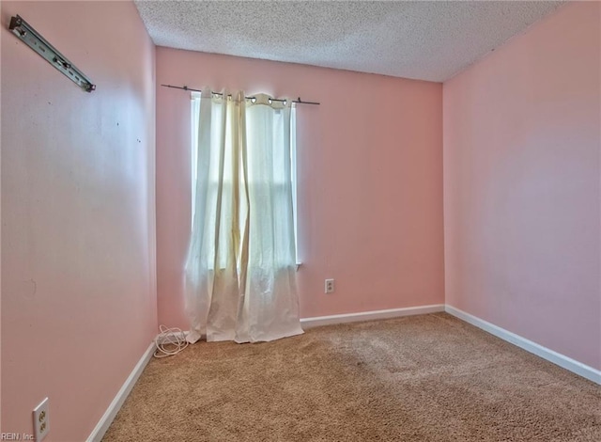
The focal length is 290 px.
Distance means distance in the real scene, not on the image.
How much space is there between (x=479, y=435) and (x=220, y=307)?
1787 millimetres

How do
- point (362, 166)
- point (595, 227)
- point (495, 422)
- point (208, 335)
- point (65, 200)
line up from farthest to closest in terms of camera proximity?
point (362, 166)
point (208, 335)
point (595, 227)
point (495, 422)
point (65, 200)

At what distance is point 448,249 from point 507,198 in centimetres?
81

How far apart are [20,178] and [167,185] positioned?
1477 mm

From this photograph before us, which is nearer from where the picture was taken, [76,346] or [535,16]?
[76,346]

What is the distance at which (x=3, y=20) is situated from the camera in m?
0.82

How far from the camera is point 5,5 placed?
0.82 m

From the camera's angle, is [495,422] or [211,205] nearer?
[495,422]

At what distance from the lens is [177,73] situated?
7.61 ft

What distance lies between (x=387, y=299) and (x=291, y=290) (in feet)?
3.36

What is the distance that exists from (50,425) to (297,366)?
1.28 m

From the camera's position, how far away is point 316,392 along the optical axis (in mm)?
1635

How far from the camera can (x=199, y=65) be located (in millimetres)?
2352

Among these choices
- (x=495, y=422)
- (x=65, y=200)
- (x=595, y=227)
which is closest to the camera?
(x=65, y=200)

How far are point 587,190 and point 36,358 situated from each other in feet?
9.17

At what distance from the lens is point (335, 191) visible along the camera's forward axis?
8.80ft

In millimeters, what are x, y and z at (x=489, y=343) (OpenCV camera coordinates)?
(1469, 951, 2244)

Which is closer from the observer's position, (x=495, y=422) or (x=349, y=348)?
(x=495, y=422)

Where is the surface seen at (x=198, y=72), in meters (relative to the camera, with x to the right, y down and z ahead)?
(-0.83, -1.20, 2.35)

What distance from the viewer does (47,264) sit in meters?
0.99

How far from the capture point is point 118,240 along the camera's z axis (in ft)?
5.15

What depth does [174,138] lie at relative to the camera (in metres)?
2.33

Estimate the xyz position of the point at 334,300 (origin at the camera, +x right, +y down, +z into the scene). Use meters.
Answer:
(0.32, 0.74, 2.69)
